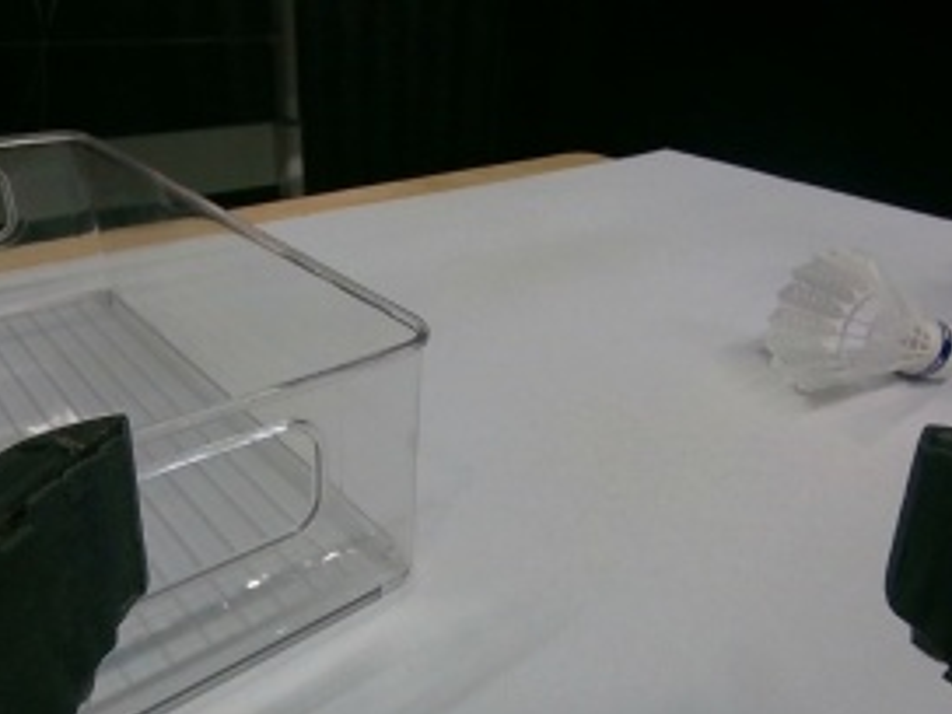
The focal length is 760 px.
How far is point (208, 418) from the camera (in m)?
0.15
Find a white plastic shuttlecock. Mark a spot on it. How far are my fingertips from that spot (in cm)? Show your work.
Where the fingertips would meet: pixel (509, 471), depth ~ 11.4 cm
White plastic shuttlecock: pixel (848, 334), depth ~ 32.0 cm
Ahead = object depth - fingertip depth = 32.0 - 11.4 = 20.6 cm
Right of the fingertips ~ 16.1 cm
Down from the fingertips ~ -4.4 cm
Total distance = sqrt(ahead**2 + right**2 + down**2) = sqrt(20.6**2 + 16.1**2 + (-4.4)**2) = 26.5 cm
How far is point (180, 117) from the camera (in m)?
1.46
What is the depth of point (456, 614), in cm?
21.0
